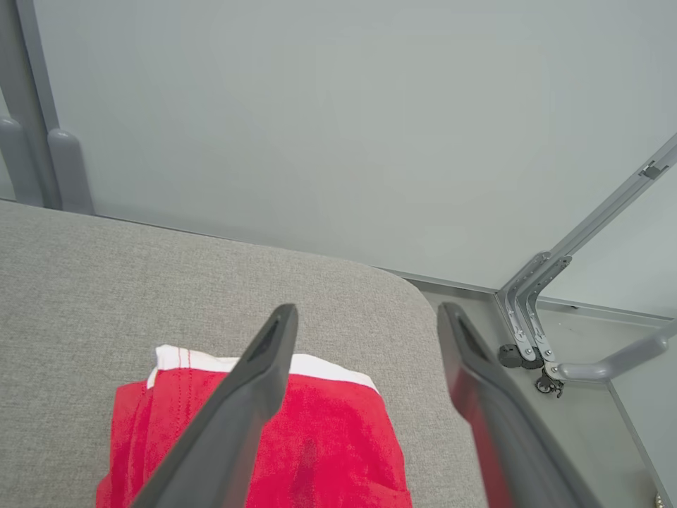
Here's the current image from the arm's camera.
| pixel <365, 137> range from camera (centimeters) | 54.8 |
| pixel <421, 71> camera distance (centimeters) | 48.5 |
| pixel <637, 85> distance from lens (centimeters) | 50.0 |
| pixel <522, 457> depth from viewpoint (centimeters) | 5.7 |
